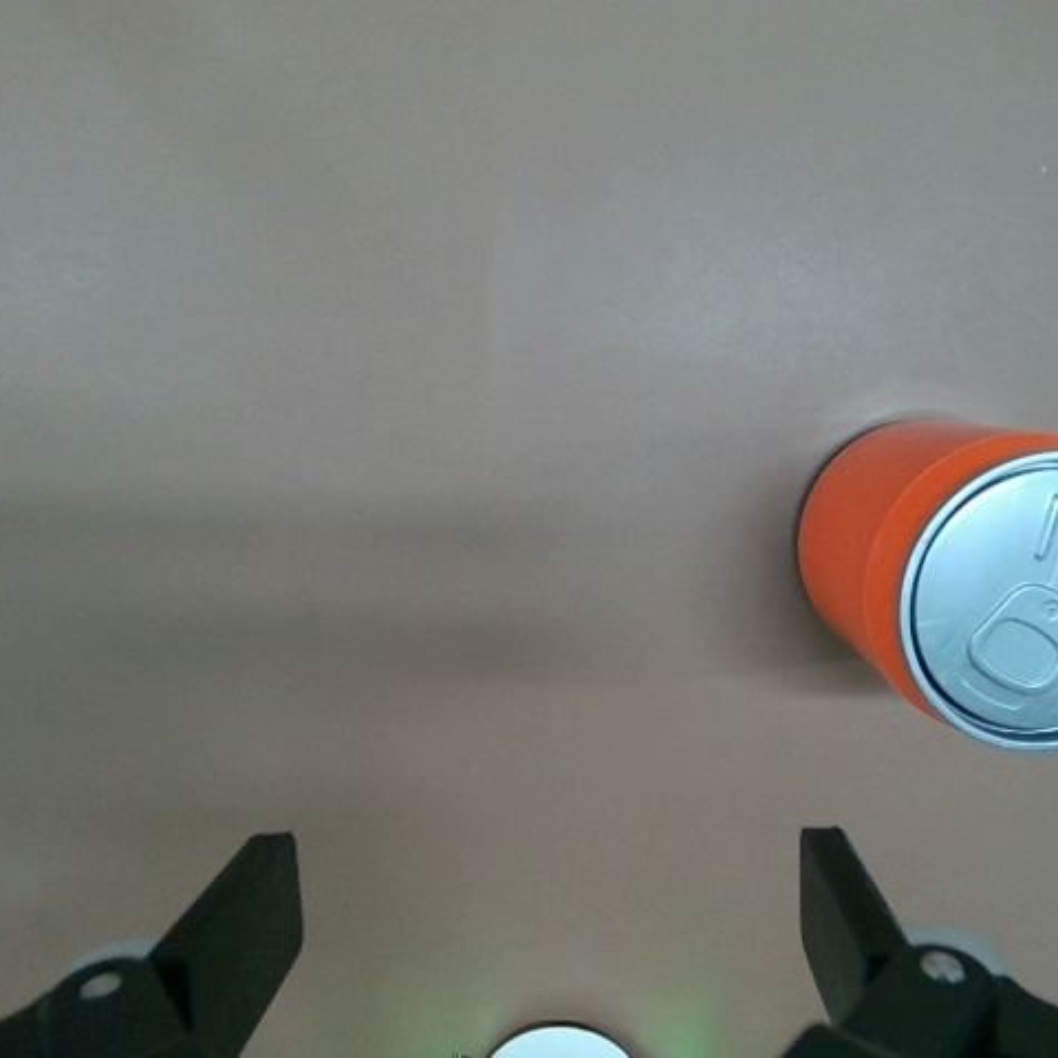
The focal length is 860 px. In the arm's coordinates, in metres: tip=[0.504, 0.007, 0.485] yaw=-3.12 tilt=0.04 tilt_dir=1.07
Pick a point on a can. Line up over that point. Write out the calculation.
Can: pixel (1015, 574)
Going straight down, the gripper lands at: (600, 513)
Gap right in the image ≈ 0.221 m
Gap up in the image ≈ -0.009 m
Image right, in the arm's axes = (cos(yaw), sin(yaw)) = (cos(-3.12), sin(-3.12)) = (-1.000, -0.022)
Image up, in the arm's axes = (-sin(yaw), cos(yaw)) = (0.022, -1.000)
Move = gap right × image right + gap up × image up = 0.221 × (-1.000, -0.022) + (-0.009) × (0.022, -1.000) = (-0.221, 0.004) m
Target = tip + move = (0.504, 0.007) + (-0.221, 0.004) = (0.283, 0.011) m
Length of the move = √((-0.221)² + 0.004²) = 0.221 m
Already lined up (within 0.02 m)? 0.221 ≥ 0.02, so no
